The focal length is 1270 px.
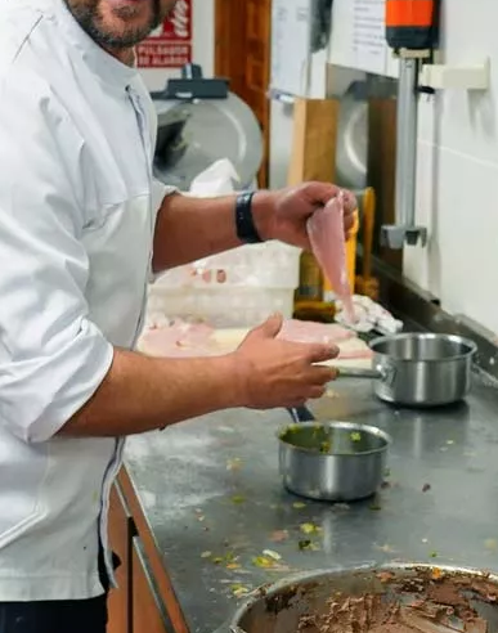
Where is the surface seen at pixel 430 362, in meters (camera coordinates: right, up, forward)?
(0.27, -0.07, 1.91)

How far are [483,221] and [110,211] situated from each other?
1.02 metres

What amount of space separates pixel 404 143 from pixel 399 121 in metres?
0.05

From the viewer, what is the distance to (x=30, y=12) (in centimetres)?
130

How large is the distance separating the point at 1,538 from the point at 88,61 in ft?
1.65

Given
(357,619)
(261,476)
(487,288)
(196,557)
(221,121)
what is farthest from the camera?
(221,121)

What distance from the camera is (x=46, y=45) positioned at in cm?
129

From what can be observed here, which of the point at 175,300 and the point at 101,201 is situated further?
the point at 175,300

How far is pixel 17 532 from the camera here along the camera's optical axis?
50.7 inches

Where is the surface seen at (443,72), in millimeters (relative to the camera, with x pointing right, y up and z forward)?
(325, 407, 2117)

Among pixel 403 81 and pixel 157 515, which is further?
pixel 403 81

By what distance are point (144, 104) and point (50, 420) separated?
0.45 m

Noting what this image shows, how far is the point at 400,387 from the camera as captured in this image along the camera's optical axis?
1.94 m

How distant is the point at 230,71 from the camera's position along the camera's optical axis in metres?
4.10

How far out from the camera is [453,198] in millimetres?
2288

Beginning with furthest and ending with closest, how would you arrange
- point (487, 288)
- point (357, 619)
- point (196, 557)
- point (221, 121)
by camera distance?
point (221, 121) > point (487, 288) > point (196, 557) > point (357, 619)

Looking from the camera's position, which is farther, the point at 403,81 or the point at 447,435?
the point at 403,81

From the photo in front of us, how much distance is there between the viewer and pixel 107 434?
4.07ft

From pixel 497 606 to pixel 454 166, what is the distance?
1218 millimetres

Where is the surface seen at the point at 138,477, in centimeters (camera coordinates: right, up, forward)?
(-15, -21, 168)

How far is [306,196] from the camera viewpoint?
177 centimetres

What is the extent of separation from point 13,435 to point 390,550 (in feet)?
1.50

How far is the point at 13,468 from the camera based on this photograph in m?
1.28
